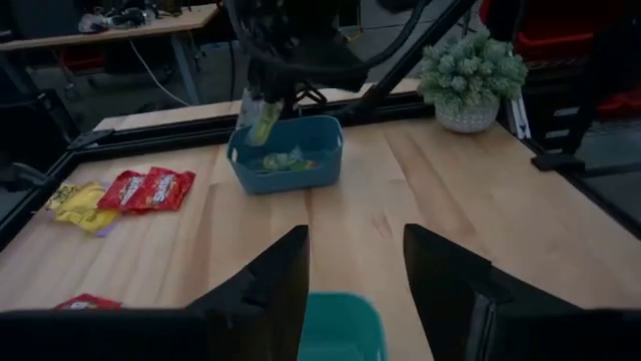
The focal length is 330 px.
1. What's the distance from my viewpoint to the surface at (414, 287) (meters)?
Approximately 0.096 meters.
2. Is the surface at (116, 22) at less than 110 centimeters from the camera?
Nope.
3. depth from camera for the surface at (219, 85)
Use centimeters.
Approximately 294.1 centimeters.
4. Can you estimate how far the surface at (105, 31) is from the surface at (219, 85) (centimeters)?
Approximately 105.6 centimeters.
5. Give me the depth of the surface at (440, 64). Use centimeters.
Approximately 46.3 centimeters.
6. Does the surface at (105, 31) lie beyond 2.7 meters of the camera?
Nope.
